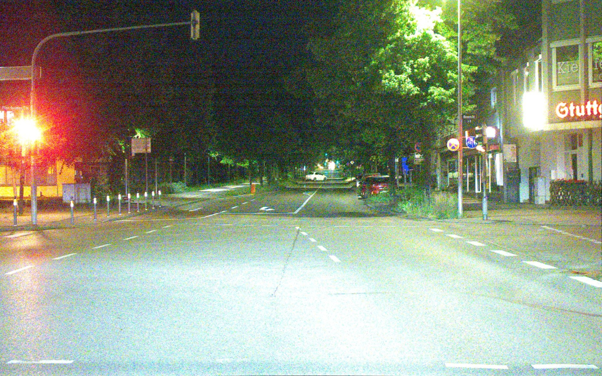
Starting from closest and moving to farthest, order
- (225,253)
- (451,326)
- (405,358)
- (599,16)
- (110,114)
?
1. (405,358)
2. (451,326)
3. (225,253)
4. (599,16)
5. (110,114)

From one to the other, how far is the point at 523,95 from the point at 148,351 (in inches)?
1676

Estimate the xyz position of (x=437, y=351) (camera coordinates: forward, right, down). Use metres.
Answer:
(9.34, 1.20, 1.45)

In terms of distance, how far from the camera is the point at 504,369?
8.51 metres

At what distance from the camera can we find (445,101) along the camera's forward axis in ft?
130

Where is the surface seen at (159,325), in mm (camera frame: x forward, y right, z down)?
(10714, -1389, 1400)

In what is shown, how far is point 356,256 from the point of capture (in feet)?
66.9

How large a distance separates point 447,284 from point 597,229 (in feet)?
50.4

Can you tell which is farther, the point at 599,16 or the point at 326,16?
the point at 326,16

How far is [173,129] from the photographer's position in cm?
6682

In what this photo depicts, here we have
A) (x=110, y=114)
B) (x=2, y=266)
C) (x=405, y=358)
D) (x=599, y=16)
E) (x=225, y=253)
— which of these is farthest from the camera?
(x=110, y=114)

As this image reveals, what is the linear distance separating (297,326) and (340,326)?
0.44 m

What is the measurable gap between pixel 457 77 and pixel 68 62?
28.3 meters

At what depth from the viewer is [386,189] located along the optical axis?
203 feet

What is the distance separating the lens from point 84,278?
1535 cm

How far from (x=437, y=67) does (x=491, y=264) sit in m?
21.3

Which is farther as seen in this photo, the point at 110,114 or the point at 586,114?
the point at 110,114

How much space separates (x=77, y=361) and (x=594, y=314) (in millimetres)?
5998

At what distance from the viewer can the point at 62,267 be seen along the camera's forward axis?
17176 mm

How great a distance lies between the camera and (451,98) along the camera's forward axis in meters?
39.1

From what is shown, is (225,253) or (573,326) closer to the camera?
(573,326)

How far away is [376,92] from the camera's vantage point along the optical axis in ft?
133

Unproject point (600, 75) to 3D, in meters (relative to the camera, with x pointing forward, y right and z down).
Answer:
(39.20, 10.99, -3.93)
